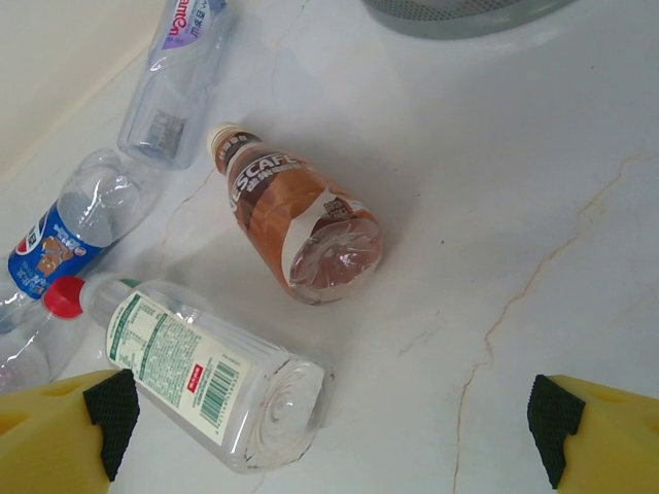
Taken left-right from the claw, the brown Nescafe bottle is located 0.7 cm to the left.
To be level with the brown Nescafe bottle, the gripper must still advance 9.7 cm.
